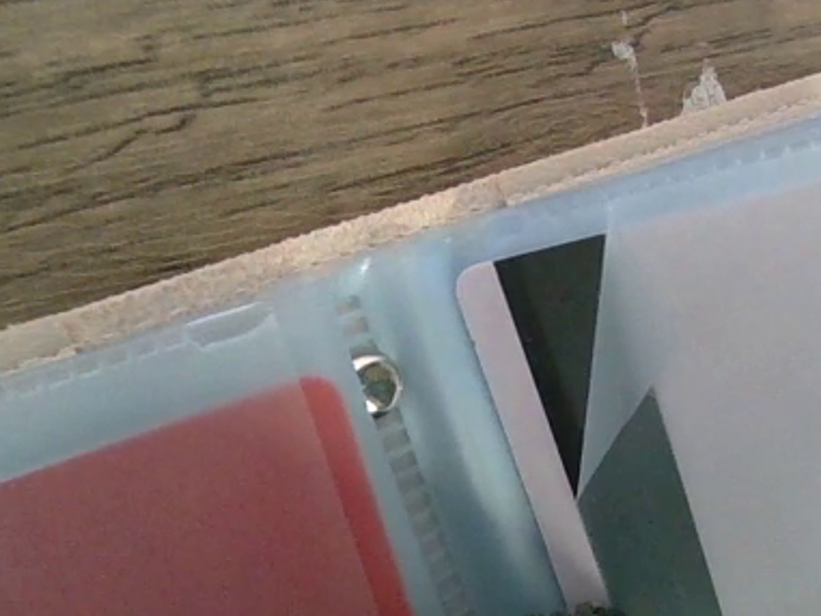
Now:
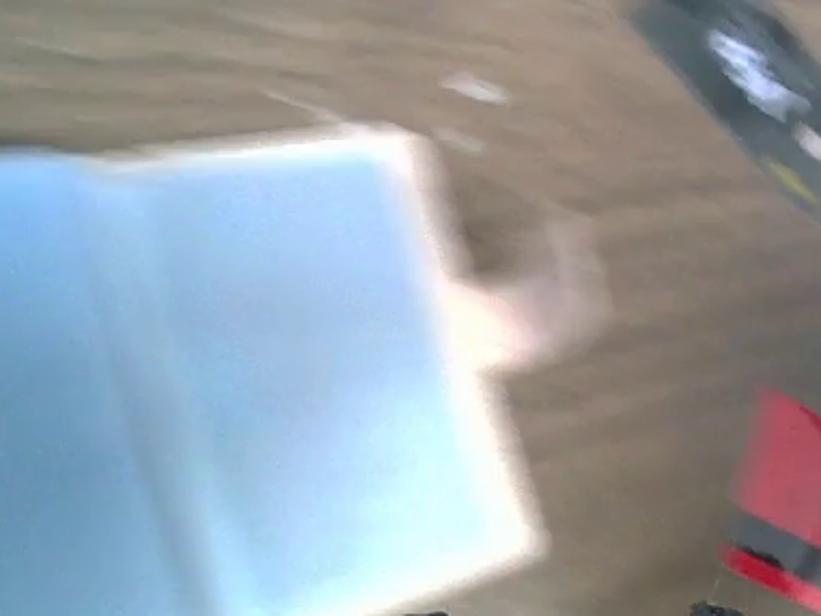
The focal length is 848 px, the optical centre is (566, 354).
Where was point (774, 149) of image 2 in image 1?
out of view
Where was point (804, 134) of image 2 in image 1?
out of view
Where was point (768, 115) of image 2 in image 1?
out of view
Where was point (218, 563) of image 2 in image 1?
out of view
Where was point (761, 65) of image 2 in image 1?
out of view
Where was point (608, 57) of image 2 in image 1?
out of view
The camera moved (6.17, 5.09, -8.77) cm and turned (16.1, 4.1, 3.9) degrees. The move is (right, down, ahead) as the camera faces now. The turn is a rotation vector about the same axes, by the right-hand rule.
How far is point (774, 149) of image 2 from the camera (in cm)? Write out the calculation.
In image 1: out of view, so can't triangulate
Depth ≈ 26.6 cm
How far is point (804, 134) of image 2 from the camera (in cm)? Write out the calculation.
In image 1: out of view, so can't triangulate
Depth ≈ 27.4 cm
